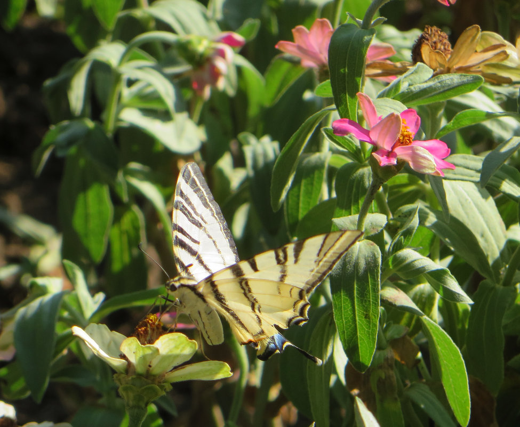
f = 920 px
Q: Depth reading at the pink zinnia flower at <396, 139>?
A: 22.5 centimetres
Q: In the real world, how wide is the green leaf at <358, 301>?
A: 1.1 centimetres
